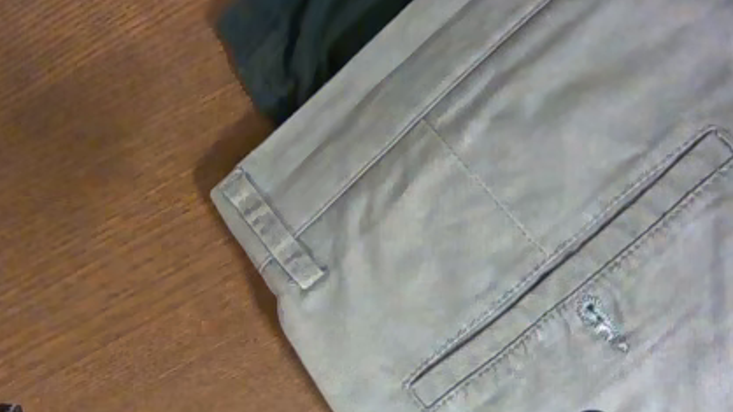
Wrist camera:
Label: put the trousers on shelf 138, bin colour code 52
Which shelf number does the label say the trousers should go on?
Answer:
The label says they should go on shelf 138.
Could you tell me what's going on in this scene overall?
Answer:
A pair of pale grey trousers lies on a brown wood-grain surface, with the waistband, a belt loop and a welt pocket in view. A piece of dark green cloth pokes out beside the waistband near the top.
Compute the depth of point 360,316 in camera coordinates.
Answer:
212 millimeters
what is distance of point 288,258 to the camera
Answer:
210 millimeters
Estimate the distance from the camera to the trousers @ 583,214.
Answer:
212 millimeters
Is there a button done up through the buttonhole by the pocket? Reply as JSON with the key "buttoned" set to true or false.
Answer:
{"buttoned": false}
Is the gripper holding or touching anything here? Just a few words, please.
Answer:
Nothing that can be seen.
